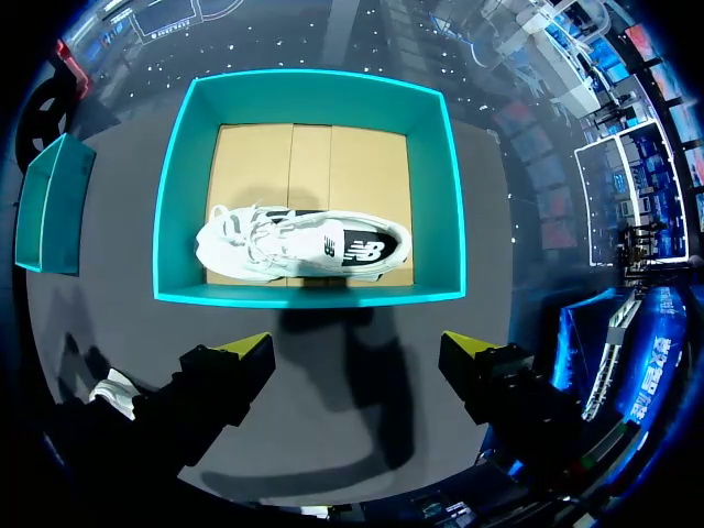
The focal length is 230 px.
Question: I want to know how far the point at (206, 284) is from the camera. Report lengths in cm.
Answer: I'd estimate 31.2 centimeters.

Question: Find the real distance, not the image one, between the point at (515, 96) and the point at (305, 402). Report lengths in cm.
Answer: ~111.2 centimeters

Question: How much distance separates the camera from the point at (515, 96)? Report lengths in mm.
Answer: 567 millimeters or so.

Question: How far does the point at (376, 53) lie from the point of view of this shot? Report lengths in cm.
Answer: Around 41.8 centimeters.

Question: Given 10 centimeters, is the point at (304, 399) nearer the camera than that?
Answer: No.

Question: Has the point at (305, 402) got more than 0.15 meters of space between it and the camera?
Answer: Yes.

